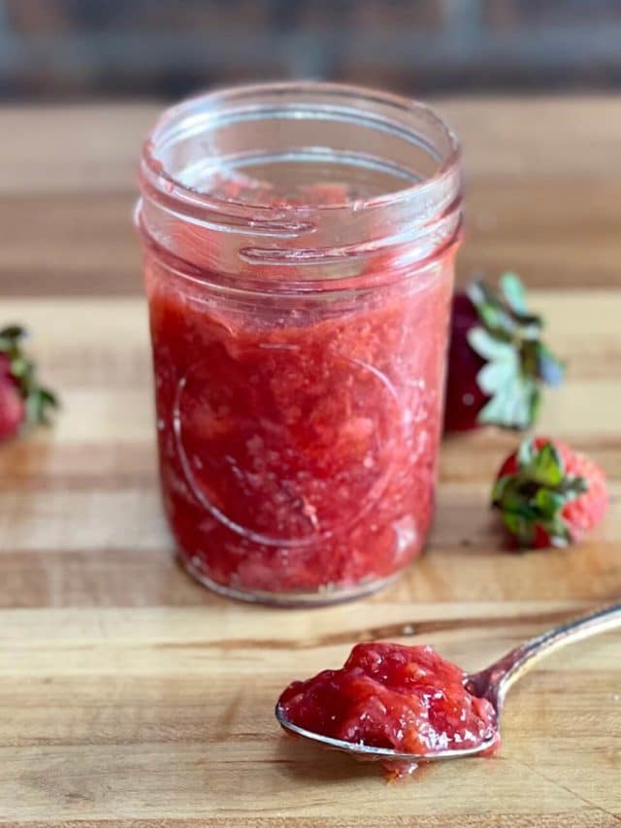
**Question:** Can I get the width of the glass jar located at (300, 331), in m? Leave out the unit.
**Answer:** 0.064

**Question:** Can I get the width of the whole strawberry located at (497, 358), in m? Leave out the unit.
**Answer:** 0.039

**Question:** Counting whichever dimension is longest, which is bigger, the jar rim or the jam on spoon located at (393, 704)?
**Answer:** jar rim

